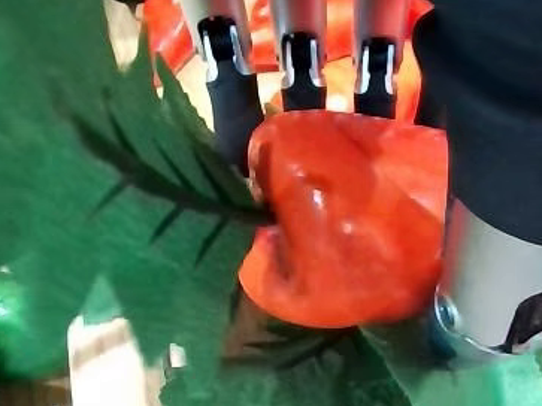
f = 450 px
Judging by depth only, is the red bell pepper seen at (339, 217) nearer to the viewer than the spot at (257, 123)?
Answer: yep
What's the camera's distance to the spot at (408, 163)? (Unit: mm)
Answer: 92
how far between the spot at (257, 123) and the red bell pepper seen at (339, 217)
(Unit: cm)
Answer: 5.2
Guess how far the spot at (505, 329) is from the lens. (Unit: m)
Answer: 0.072
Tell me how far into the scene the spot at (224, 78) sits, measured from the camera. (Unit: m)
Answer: 0.131
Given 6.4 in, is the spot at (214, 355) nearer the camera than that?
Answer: yep
